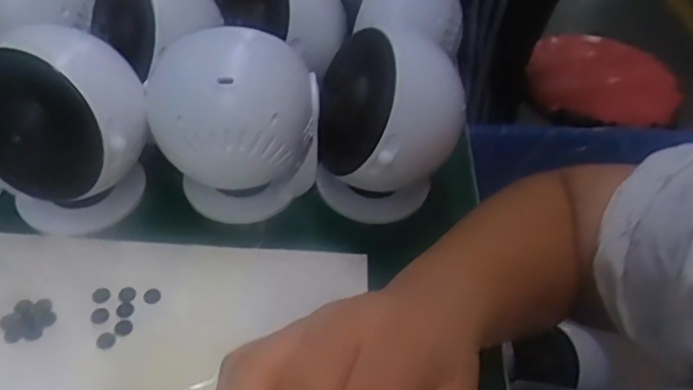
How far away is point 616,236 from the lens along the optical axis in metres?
0.293

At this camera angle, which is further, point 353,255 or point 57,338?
point 353,255

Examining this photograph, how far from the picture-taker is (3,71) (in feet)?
1.074

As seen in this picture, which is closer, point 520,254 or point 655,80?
point 520,254

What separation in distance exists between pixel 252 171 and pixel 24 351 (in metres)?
0.165

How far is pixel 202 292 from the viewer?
1.185 ft

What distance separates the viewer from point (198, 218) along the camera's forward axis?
0.406m

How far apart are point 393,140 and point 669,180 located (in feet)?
0.488

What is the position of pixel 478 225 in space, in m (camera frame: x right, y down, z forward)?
(0.078, 0.018, 0.335)

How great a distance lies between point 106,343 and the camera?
328mm

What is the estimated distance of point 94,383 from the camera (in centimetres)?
31.0

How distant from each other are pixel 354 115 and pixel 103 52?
16.7 cm

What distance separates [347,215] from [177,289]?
0.127 m

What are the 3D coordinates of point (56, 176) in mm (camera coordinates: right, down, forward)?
(-179, -12, 353)

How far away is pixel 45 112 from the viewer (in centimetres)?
33.4

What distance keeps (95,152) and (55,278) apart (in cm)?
8.6

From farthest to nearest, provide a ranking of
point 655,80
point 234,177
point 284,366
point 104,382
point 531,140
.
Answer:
point 655,80 > point 531,140 > point 234,177 > point 104,382 > point 284,366

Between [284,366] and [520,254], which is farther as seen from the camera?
[520,254]

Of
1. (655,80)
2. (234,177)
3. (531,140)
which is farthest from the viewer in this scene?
(655,80)

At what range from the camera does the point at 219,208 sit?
41.2cm

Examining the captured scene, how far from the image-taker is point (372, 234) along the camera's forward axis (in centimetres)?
40.4

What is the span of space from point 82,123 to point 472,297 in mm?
241

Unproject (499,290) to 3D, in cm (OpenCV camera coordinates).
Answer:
(8.1, 5.1, 30.4)
